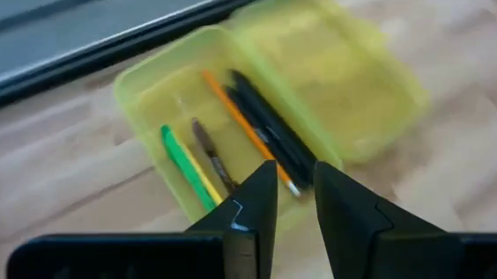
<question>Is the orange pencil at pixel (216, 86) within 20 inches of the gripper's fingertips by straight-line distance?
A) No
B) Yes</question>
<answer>B) Yes</answer>
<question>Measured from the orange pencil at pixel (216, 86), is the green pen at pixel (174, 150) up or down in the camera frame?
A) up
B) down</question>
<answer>B) down</answer>
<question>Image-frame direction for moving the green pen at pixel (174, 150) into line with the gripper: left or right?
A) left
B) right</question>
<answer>B) right</answer>
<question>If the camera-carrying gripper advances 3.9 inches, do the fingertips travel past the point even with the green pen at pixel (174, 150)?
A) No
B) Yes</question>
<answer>A) No</answer>
